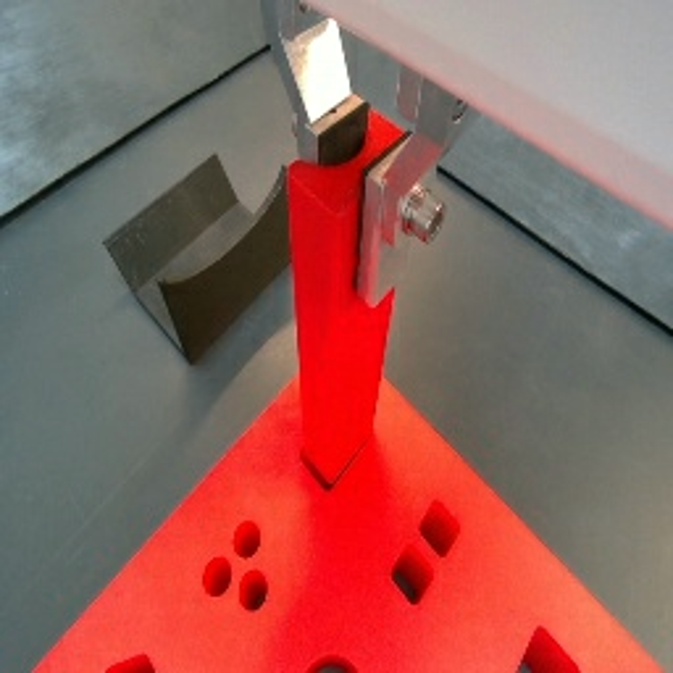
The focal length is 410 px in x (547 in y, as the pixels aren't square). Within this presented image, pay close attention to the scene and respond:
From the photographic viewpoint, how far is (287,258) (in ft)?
1.210

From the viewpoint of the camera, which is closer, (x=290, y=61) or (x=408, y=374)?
(x=290, y=61)

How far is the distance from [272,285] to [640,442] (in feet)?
0.986

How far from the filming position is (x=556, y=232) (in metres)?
0.376

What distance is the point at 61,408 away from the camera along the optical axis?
308mm

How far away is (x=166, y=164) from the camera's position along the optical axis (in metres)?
0.432

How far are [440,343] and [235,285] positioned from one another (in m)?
0.169

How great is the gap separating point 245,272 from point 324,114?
0.715 feet

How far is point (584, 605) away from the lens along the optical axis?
20.8 centimetres

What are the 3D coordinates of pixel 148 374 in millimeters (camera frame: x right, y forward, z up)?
(-141, 322, -21)

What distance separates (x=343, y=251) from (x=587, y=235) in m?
0.328

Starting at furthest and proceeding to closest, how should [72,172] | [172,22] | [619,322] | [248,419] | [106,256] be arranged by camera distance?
1. [172,22]
2. [72,172]
3. [106,256]
4. [619,322]
5. [248,419]

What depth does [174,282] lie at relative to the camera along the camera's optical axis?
10.84 inches

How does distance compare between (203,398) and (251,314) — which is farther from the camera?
(251,314)

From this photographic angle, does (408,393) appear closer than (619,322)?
Yes

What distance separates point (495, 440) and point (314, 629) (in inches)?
6.72

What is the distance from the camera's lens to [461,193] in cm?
41.6

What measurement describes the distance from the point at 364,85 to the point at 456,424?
1.032 feet

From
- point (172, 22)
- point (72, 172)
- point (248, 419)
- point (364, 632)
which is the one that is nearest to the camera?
point (364, 632)

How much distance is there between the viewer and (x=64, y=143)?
412mm

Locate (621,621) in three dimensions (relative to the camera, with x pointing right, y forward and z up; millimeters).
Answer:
(179, 250, -130)

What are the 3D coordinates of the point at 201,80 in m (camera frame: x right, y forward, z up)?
(-0.152, 0.486, 0.231)

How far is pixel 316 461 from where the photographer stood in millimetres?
224
